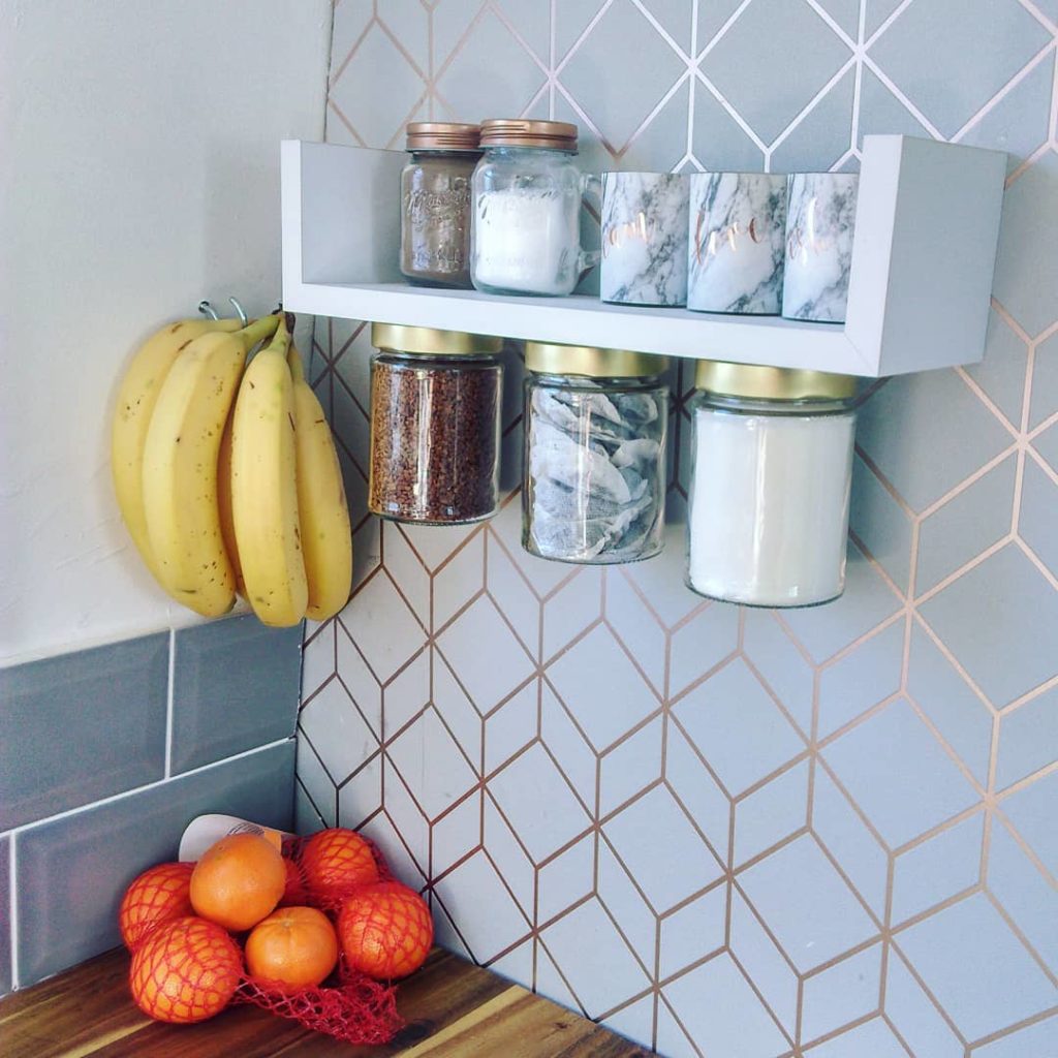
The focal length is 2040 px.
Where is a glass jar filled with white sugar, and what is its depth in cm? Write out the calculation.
Location: (769, 485)
Endpoints: (767, 605), (772, 368)
Size in the image = √((772 - 767)² + (605 - 368)²) = 237 px
True size ≈ 13.0 cm
Depth = focal length × true size / size in the image = 2040 × 13.0 / 237 = 111.9 cm
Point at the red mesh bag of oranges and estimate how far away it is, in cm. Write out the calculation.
Location: (277, 933)
Endpoints: (121, 929), (432, 937)
Size in the image = √((432 - 121)² + (937 - 929)²) = 311 px
True size ≈ 20.4 cm
Depth = focal length × true size / size in the image = 2040 × 20.4 / 311 = 133.8 cm
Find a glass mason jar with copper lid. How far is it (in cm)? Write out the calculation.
Location: (528, 210)
Endpoints: (528, 121), (528, 292)
Size in the image = 292 - 121 = 171 px
True size ≈ 9.9 cm
Depth = focal length × true size / size in the image = 2040 × 9.9 / 171 = 118.1 cm
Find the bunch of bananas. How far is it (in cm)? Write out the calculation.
Location: (231, 472)
Endpoints: (177, 323), (287, 624)
Size in the image = √((287 - 177)² + (624 - 323)²) = 320 px
True size ≈ 20.6 cm
Depth = focal length × true size / size in the image = 2040 × 20.6 / 320 = 131.3 cm
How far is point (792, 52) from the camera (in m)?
1.171
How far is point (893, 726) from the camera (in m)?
1.180
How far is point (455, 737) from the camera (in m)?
1.405
